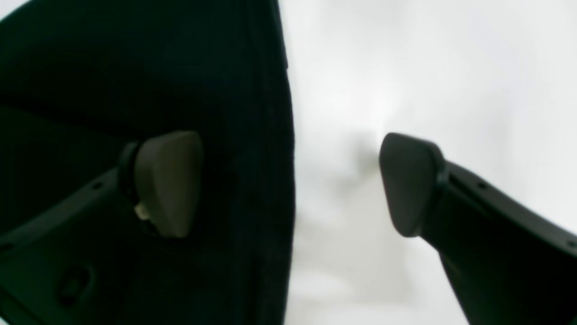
The surface at (201, 106) sits 10.6 cm from the camera.
The distance from the camera to the t-shirt at (135, 67) is 10.5 cm.
The Euclidean distance from the t-shirt at (135, 67) to the surface at (96, 108) measures 2.5 cm.
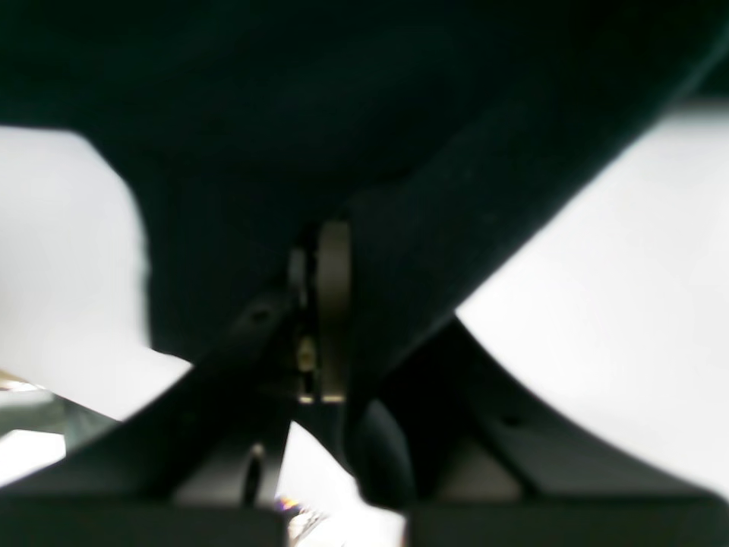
The surface at (173, 522) sits 3.7 cm from the camera.
The distance from the camera to the surface at (501, 53) is 15.1 cm.
The Euclidean distance from the surface at (187, 412) to the surface at (474, 81) measures 14.3 cm.
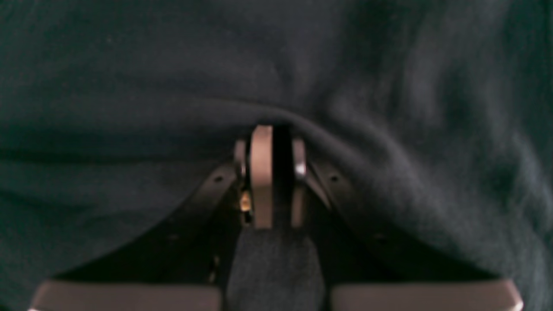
The t-shirt at (129, 77) sits 13.5 cm from the camera.
The distance from the camera to the surface at (301, 54) is 13.4 cm.
The Euclidean distance from the t-shirt at (129, 77) to the surface at (180, 19) measures 4.4 cm.
